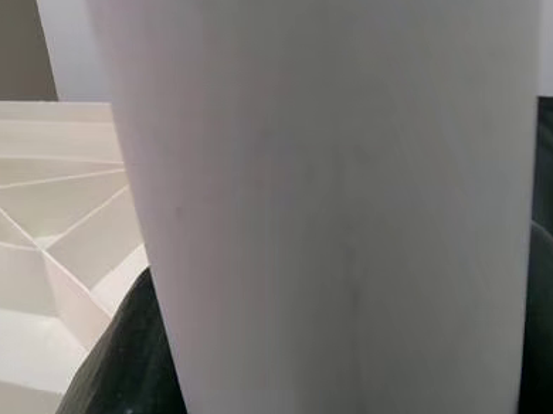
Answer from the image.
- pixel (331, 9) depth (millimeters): 47
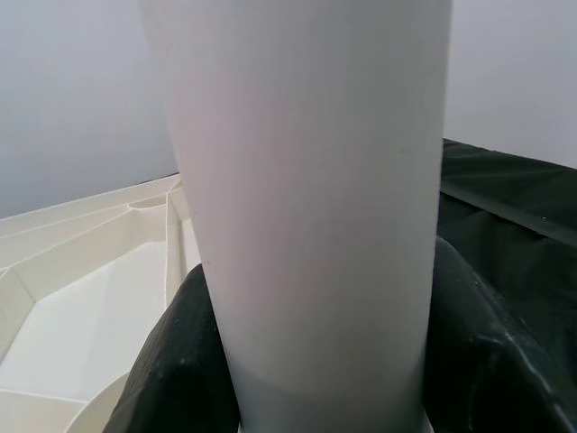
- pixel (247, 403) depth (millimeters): 64
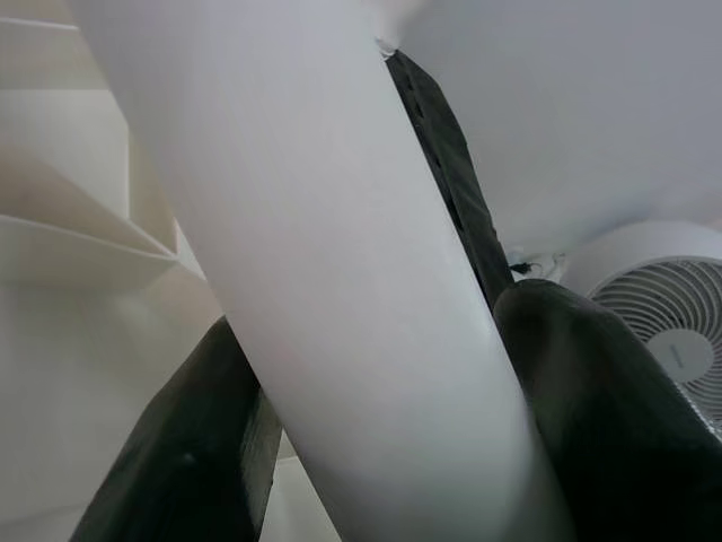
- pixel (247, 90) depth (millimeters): 57
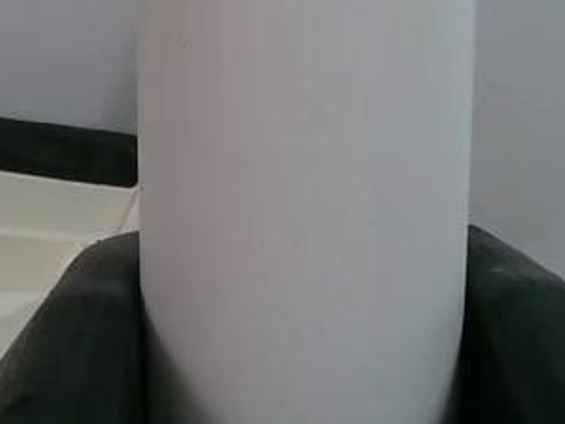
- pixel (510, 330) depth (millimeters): 68
